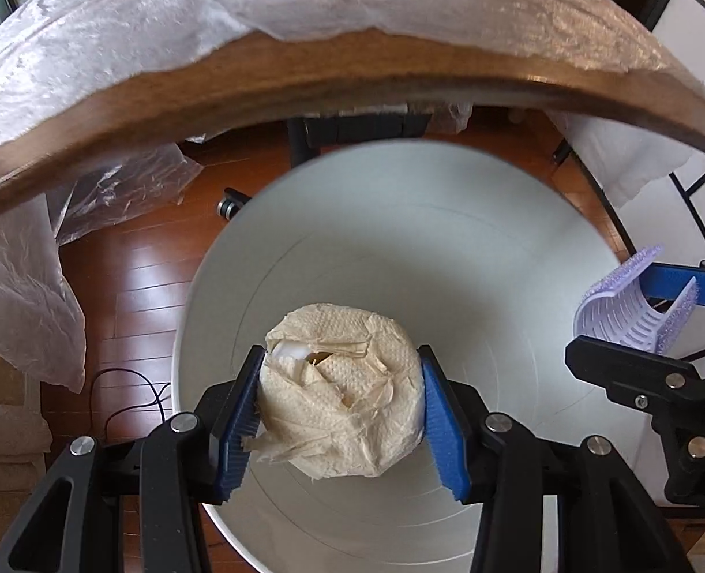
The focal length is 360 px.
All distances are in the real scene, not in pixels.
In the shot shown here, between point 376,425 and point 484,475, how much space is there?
33 mm

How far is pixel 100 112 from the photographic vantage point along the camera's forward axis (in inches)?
2.85

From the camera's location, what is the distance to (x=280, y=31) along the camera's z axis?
3.51 inches

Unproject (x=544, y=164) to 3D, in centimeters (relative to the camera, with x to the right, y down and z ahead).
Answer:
(73.9, -45.6, 115.3)

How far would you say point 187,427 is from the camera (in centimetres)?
7.0

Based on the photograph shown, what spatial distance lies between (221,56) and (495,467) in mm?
128

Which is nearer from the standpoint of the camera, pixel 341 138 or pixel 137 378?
pixel 341 138

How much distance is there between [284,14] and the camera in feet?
0.311

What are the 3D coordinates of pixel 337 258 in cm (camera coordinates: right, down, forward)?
(-0.9, -1.7, 21.6)

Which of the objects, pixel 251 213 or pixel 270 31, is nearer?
pixel 270 31

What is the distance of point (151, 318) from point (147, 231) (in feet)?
0.898

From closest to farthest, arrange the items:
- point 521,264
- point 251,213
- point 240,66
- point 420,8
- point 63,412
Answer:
1. point 240,66
2. point 420,8
3. point 251,213
4. point 521,264
5. point 63,412

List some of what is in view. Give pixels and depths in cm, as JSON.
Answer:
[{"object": "crumpled paper wad", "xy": [342, 402], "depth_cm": 8.9}, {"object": "counter", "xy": [342, 87], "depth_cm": 8.4}]

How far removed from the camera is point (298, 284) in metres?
0.210

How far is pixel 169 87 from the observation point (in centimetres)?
7.7

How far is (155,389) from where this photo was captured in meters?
0.768

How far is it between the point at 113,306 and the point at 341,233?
0.910 metres

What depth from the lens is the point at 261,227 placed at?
172mm
